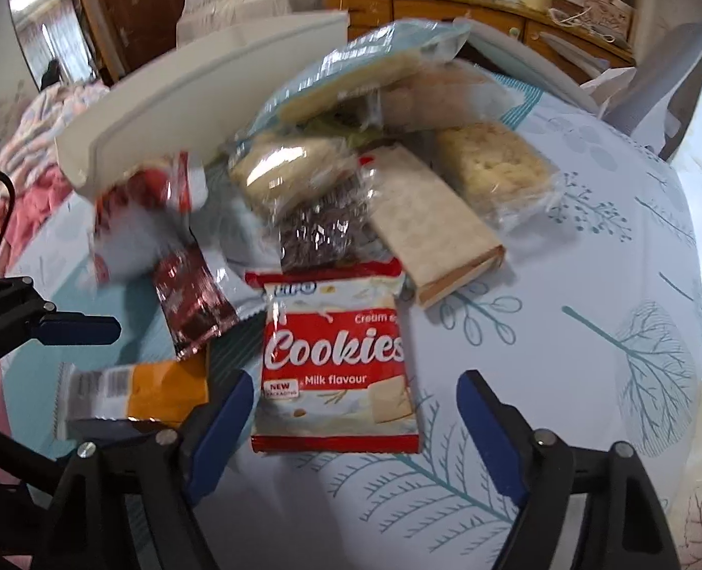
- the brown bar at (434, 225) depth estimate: 15.7 centimetres
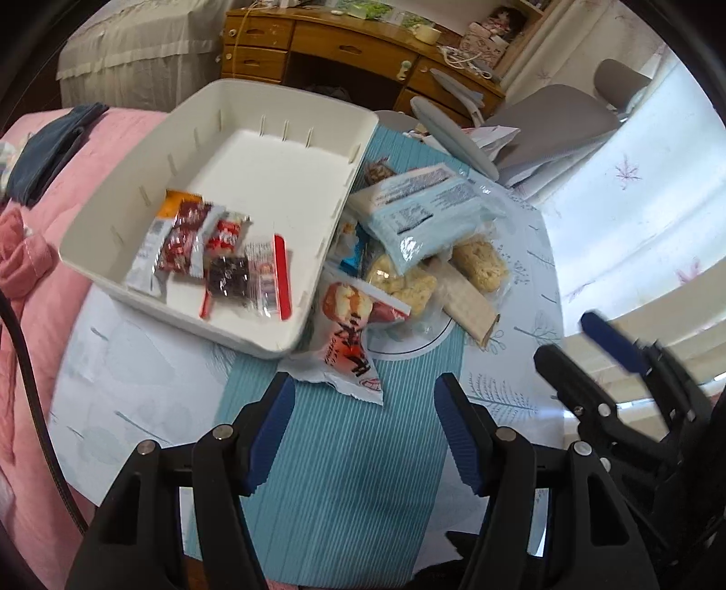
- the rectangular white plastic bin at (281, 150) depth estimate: 34.1 centimetres
